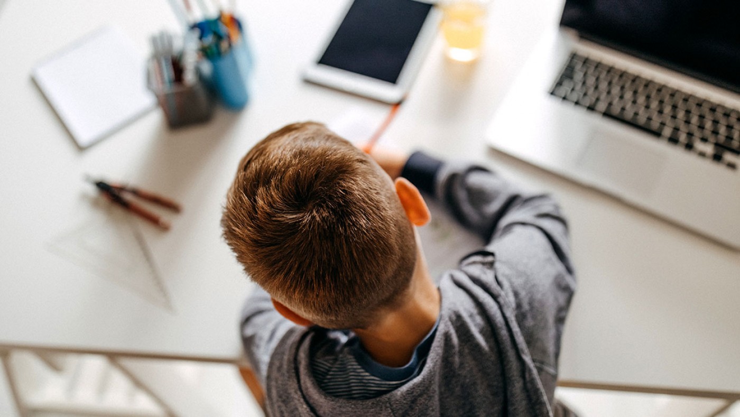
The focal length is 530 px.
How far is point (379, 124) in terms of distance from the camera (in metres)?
0.96

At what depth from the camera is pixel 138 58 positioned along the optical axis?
107 cm

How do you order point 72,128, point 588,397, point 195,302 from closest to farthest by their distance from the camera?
point 195,302 < point 72,128 < point 588,397

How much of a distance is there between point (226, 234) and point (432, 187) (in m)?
0.37

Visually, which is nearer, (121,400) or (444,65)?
(444,65)

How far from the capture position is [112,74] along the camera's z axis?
1.05m

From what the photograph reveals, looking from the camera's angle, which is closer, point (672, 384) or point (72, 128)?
point (672, 384)

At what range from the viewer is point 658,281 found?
779 millimetres

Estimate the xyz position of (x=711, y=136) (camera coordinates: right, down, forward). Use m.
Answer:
(0.54, -0.11, 0.85)

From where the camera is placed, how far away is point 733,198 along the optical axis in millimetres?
804

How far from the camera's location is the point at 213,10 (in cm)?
112

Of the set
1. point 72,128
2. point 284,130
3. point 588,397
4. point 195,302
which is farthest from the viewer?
point 588,397

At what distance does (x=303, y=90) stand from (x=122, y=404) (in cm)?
93

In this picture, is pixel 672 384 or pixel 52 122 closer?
pixel 672 384

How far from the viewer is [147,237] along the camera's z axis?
881mm

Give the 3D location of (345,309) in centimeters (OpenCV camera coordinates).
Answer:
(-3, 11, 57)

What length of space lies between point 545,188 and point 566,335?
24 cm

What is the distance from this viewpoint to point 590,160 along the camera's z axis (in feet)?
2.85

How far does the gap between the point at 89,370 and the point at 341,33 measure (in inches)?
41.8

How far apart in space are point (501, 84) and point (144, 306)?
72cm

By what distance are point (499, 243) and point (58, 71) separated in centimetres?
91

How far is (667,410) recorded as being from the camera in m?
1.01

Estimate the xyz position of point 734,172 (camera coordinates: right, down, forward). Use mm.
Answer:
(562, -55, 823)
